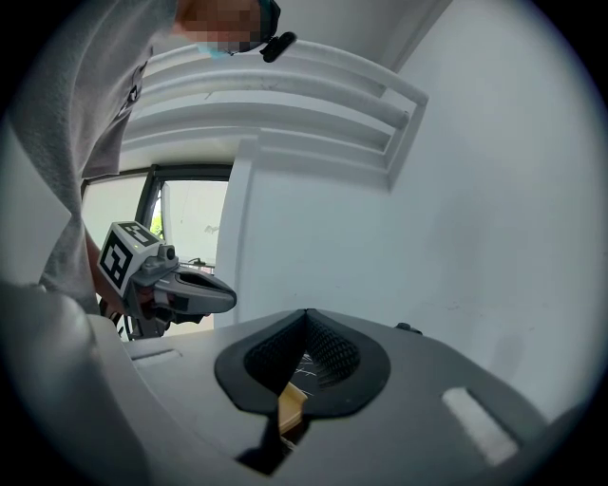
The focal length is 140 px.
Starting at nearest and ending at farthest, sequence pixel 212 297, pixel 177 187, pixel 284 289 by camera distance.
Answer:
pixel 212 297
pixel 284 289
pixel 177 187

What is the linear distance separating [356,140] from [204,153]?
3.597 feet

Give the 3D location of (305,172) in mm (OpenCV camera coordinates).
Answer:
(-1, -396, 795)

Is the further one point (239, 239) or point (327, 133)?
point (327, 133)

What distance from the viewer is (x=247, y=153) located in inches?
28.13

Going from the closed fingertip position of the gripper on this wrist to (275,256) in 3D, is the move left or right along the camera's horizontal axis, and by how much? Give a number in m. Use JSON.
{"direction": "left", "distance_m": 0.150}

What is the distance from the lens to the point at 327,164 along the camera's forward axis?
2.720ft

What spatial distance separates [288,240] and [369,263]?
494 mm

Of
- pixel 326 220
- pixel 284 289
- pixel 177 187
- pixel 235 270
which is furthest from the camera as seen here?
pixel 177 187

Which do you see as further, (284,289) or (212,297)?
(284,289)

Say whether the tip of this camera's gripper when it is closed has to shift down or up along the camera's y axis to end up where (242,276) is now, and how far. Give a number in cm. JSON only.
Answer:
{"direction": "down", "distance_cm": 13.5}

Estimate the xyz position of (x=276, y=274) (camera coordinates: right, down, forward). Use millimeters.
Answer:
(-147, 180, 716)

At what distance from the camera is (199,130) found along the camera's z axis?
0.666 meters

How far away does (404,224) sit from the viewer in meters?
0.763

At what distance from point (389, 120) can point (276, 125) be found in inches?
29.02

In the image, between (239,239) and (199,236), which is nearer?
(239,239)

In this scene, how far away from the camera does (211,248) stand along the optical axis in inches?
43.83

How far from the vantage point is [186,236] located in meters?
1.077

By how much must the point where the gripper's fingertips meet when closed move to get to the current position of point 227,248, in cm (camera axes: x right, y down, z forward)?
(-37.2, -1.2, 54.0)

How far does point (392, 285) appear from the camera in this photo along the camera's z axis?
0.784 metres

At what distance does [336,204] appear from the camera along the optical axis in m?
0.811

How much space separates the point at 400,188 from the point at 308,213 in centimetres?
61.5

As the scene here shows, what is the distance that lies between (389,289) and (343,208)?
0.580 meters

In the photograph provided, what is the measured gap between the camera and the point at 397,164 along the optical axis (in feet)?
2.613

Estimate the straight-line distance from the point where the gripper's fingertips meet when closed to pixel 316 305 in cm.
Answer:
69.3

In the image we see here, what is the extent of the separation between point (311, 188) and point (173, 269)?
2.452 feet

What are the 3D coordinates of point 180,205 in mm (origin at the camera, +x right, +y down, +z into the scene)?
(-1109, -303, 1012)
